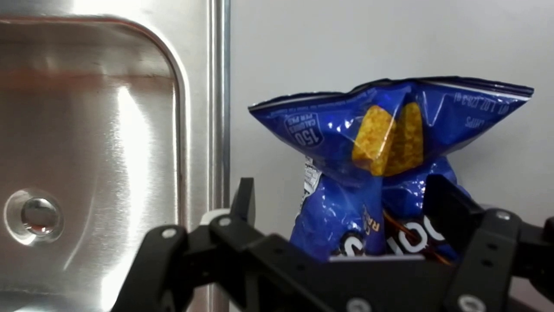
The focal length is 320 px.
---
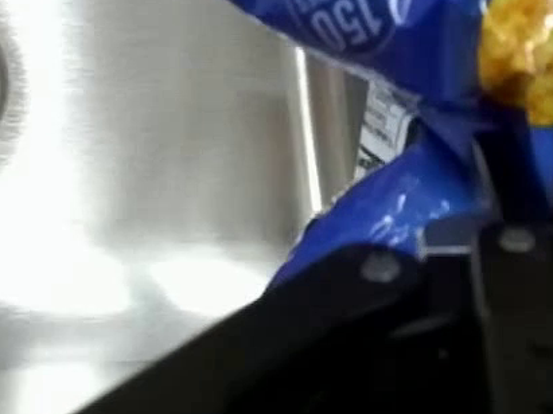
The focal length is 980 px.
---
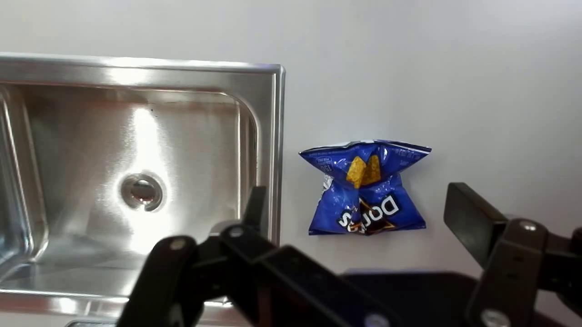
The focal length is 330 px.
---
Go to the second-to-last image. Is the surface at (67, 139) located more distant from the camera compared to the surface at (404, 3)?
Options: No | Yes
Yes
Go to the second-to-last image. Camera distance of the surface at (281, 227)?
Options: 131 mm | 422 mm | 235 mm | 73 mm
422 mm
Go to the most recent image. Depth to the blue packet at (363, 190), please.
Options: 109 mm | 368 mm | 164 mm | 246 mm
368 mm
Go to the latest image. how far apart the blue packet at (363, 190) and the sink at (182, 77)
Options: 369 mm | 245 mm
245 mm
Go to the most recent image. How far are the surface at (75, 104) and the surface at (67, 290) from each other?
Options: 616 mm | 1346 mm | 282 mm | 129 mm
282 mm
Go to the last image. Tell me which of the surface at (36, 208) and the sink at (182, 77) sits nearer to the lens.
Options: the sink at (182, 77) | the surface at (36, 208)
the sink at (182, 77)
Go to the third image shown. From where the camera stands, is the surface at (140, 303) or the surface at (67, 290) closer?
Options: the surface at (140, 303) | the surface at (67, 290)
the surface at (140, 303)
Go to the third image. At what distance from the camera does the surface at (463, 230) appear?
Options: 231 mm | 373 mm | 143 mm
143 mm
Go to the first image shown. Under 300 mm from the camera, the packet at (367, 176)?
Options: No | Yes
Yes
